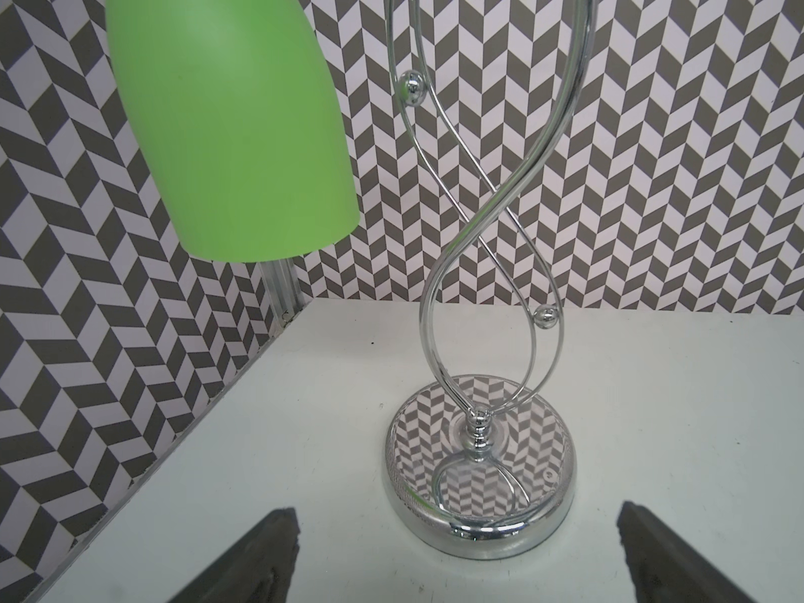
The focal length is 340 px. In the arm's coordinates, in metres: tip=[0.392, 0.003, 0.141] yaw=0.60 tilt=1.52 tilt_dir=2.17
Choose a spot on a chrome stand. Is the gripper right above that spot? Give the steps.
Chrome stand: pixel (480, 453)
Going straight down, the gripper lands: below the image
Gap right in the image ≈ 0.029 m
Gap up in the image ≈ 0.115 m
Image right, in the arm's axes = (cos(yaw), sin(yaw)) = (cos(0.60), sin(0.60)) = (0.825, 0.565)
Image up, in the arm's axes = (-sin(yaw), cos(yaw)) = (-0.565, 0.825)
Move = gap right × image right + gap up × image up = 0.029 × (0.825, 0.565) + 0.115 × (-0.565, 0.825) = (-0.041, 0.111) m
New position = tip + move = (0.392, 0.003) + (-0.041, 0.111) = (0.351, 0.114) m
Length of the move = √((-0.041)² + 0.111²) = 0.118 m
Lined up (within 0.02 m)? 0.118 ≥ 0.02, so no
